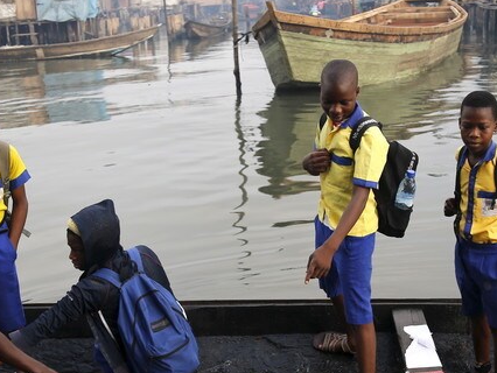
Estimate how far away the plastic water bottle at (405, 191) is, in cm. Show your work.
Edges: (412, 169), (402, 209)
Real span ≈ 19.6 cm
Apparent span = sqrt((412 - 402)^2 + (209 - 169)^2) = 41 px
Focal length ≈ 790 px
Distance = focal length * real span / apparent span = 790 * 19.6 / 41 = 377.7 cm
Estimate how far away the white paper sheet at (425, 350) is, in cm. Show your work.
Edges: (422, 324), (422, 369)
Real span ≈ 24.3 cm
Apparent span = 369 - 324 = 45 px
Distance = focal length * real span / apparent span = 790 * 24.3 / 45 = 426.6 cm
